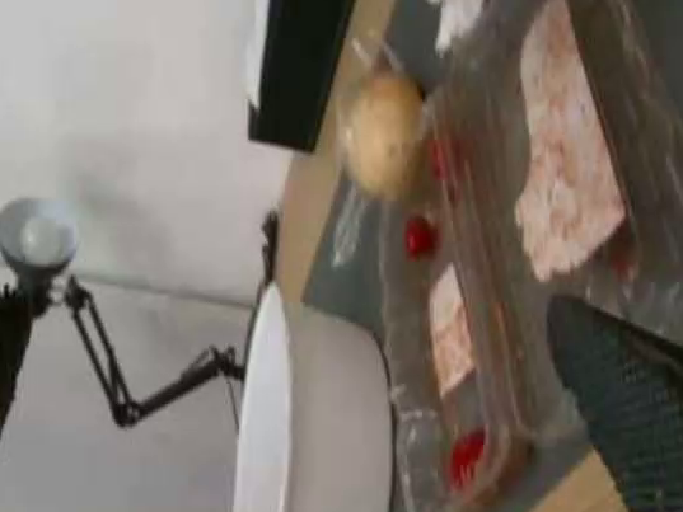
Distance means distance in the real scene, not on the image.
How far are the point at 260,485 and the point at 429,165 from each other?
312 millimetres

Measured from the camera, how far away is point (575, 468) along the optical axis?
0.298 m

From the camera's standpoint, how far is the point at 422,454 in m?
0.393

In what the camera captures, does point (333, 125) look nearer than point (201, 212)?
Yes

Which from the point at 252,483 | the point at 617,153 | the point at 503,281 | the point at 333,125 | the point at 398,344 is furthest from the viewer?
the point at 333,125

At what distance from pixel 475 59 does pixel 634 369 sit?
33.1cm

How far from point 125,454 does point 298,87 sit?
832mm

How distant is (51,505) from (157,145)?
630mm

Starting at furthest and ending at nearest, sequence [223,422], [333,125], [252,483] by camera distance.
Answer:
[223,422], [333,125], [252,483]

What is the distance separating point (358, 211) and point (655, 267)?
371 millimetres

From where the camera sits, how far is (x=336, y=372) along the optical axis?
1.592 ft

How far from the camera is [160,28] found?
911 mm

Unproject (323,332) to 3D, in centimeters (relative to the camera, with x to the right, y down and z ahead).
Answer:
(-1.6, 4.7, 50.8)

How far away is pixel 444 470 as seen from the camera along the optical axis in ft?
1.253

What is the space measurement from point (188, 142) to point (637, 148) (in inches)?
33.43

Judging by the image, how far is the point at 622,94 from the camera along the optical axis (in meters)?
0.296

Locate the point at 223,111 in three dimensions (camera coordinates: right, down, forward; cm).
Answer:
(-19.5, -17.8, 100.7)

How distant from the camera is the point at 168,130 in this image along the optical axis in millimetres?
1015

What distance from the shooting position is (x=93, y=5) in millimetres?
872

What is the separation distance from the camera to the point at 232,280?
125.2 centimetres

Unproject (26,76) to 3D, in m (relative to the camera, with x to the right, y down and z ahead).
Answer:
(-0.494, -0.214, 0.918)

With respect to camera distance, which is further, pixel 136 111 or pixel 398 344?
pixel 136 111

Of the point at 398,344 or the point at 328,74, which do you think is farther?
the point at 328,74
